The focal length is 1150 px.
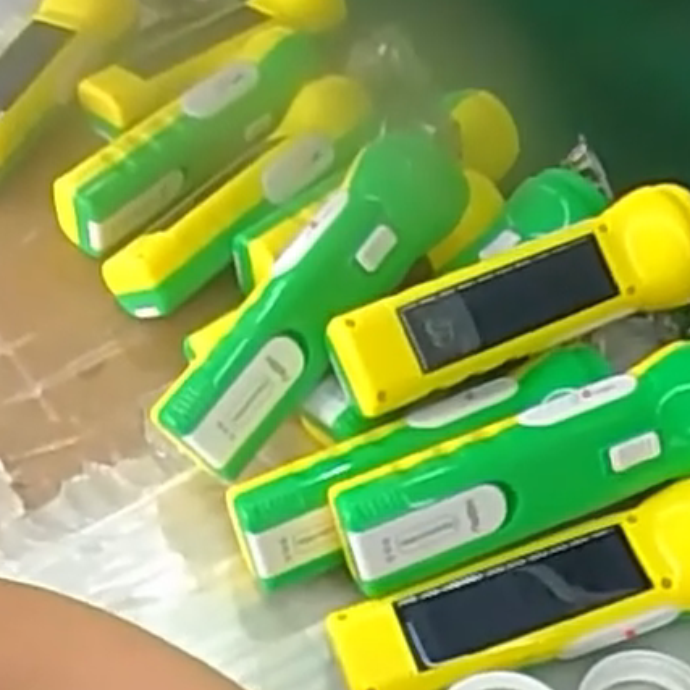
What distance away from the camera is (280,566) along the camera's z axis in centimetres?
43.0

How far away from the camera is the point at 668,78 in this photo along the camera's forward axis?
1.205 m

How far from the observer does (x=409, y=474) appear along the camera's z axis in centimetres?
41.7

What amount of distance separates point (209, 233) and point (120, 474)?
4.84 inches

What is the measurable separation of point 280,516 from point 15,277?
223 millimetres

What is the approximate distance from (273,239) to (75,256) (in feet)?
0.398

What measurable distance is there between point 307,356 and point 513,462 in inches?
3.94

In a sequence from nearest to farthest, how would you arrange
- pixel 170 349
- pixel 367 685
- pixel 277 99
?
pixel 367 685 < pixel 170 349 < pixel 277 99

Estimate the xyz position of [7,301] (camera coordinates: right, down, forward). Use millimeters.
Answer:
(-163, -21, 561)

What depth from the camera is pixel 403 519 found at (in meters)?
0.407

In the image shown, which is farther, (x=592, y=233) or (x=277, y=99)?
(x=277, y=99)

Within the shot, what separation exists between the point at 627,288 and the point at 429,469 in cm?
12.0

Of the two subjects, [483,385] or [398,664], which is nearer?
[398,664]

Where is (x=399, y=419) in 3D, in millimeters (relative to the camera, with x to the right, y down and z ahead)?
(22, 30, 463)

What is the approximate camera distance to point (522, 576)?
0.422 meters

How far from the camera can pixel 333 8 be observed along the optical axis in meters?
0.708

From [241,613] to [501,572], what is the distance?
0.103 meters

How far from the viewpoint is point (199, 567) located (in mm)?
454

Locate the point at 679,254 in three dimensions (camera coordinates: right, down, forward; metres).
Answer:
(0.140, -0.038, 0.480)

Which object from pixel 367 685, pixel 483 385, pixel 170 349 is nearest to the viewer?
pixel 367 685

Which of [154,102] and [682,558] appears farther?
[154,102]

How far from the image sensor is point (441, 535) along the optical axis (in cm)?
41.1

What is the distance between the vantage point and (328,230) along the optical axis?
0.477m
